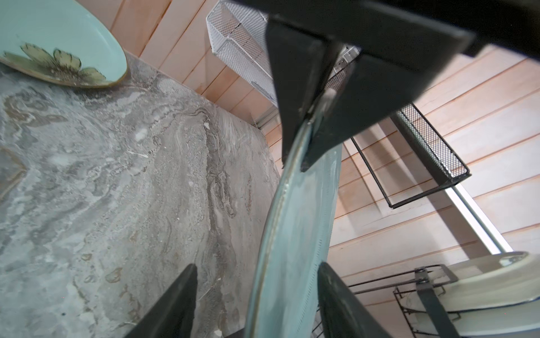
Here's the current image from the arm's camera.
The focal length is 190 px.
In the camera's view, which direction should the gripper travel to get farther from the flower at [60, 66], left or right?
right
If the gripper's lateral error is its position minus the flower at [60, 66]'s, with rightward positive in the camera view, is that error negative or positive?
positive
